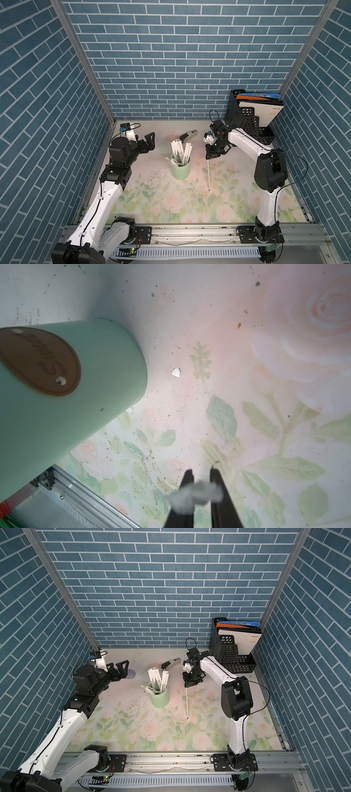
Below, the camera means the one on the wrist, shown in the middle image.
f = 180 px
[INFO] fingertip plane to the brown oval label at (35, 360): 4.4 centimetres
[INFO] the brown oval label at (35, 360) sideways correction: 10.6 centimetres left
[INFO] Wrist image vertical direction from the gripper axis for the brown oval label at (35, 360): up
